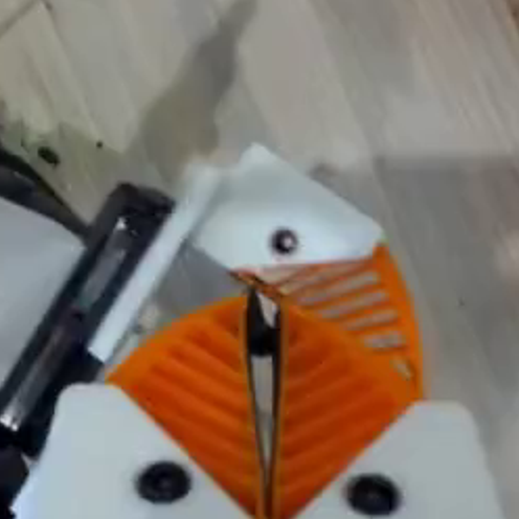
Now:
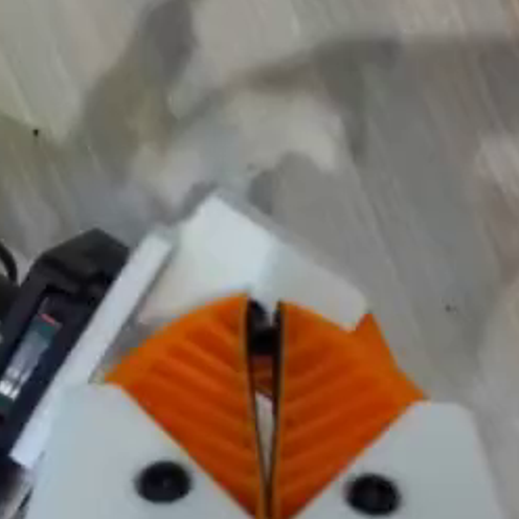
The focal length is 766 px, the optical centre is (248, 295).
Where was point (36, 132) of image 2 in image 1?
[100, 144]
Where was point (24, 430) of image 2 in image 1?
[99, 325]
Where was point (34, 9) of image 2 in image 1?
[103, 41]
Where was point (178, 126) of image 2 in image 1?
[221, 134]
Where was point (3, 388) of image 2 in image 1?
[86, 290]
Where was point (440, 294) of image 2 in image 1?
[453, 289]
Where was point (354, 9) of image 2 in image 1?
[376, 40]
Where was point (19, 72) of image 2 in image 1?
[88, 94]
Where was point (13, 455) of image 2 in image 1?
[89, 346]
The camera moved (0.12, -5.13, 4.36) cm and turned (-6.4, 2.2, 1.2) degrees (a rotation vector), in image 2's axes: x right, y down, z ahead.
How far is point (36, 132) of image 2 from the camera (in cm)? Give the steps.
In image 1: (100, 144)
Lens distortion: small
Corrected for the turn = (100, 144) rotated by (6.4, -2.2, -1.2) degrees = (60, 55)
Disparity in y = 55 − 132 = -77 px
Pixels from centre = 55 − 295 = -240 px
Depth = (focal length × move down − pixels from centre × move ahead) / disparity = (766 × (-5.13) − (-240) × 4.36) / (-77) = (-3929.58 − (-1046.4)) / (-77) = -2883.18 / (-77) = 37.4 cm
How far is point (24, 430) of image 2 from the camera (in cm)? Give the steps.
In image 1: (99, 325)
Lens distortion: small
Corrected for the turn = (99, 325) rotated by (6.4, -2.2, -1.2) degrees = (68, 243)
Disparity in y = 243 − 430 = -187 px
Pixels from centre = 243 − 295 = -52 px
Depth = (focal length × move down − pixels from centre × move ahead) / disparity = (766 × (-5.13) − (-52) × 4.36) / (-187) = (-3929.58 − (-226.72)) / (-187) = -3702.86 / (-187) = 19.8 cm
